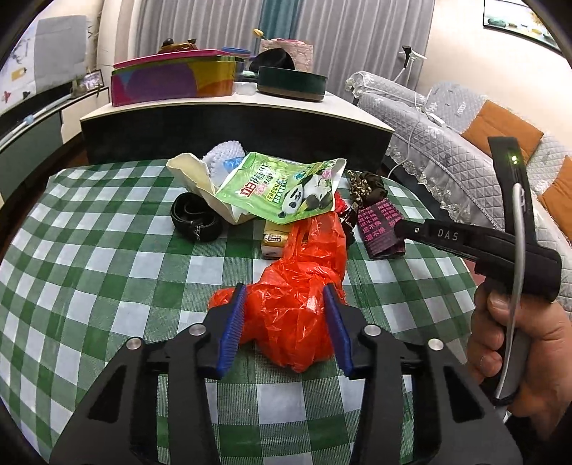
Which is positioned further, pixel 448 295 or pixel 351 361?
pixel 448 295

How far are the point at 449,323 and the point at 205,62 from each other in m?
0.485

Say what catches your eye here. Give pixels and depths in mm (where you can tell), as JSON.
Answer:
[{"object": "grey quilted sofa", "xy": [447, 125]}, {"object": "cream paper wrapper", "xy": [195, 175], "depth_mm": 190}, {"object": "panda", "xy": [282, 189], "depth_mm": 221}, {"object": "colourful box", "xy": [172, 82], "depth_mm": 262}, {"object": "low cabinet", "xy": [232, 125], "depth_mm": 304}, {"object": "crumpled orange-red plastic bag", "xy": [297, 304], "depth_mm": 123}]

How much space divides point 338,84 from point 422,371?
2371mm

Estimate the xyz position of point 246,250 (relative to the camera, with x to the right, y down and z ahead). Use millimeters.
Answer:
(-39, 17, 214)

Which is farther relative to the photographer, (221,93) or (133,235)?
(221,93)

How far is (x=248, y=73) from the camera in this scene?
585 mm

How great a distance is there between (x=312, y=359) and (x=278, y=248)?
0.347 ft

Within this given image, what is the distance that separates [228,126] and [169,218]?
0.172 m

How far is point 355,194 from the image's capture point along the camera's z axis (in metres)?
0.293

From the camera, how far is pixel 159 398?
0.101 m

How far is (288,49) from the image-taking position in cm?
61.6

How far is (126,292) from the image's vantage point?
0.498ft

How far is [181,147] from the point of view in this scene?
31.5 centimetres

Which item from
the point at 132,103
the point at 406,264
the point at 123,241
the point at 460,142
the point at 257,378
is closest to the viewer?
the point at 257,378

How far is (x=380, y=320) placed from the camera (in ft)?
0.577

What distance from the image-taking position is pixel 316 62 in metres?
1.630

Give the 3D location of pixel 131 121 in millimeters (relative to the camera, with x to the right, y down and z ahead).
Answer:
(-257, -185, 263)
